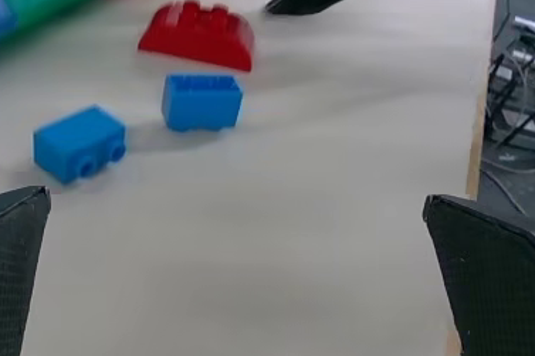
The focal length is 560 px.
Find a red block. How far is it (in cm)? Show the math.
Position in the image: (214, 36)
Opposite edges: (150, 21), (253, 43)
Size in pixels = √((253 - 150)² + (43 - 21)²) = 105 px
Actual size ≈ 5.5 cm
Depth = focal length × actual size / size in pixels = 560 × 5.5 / 105 = 29.3 cm
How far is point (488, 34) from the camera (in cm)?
36.6
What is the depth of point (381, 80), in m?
0.298
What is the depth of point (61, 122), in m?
0.212
